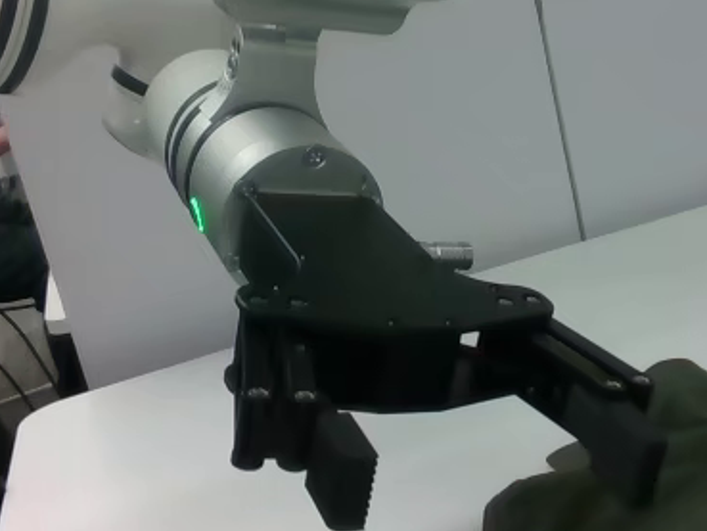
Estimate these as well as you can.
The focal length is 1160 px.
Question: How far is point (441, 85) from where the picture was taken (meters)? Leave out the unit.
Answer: 0.856

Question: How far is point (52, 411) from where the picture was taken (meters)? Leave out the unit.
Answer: 0.828

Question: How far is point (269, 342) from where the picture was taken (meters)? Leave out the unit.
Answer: 0.335

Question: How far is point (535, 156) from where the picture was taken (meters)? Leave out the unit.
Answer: 0.887

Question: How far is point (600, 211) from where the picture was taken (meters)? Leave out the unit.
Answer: 0.912

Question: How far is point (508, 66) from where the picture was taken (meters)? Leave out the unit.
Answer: 0.860

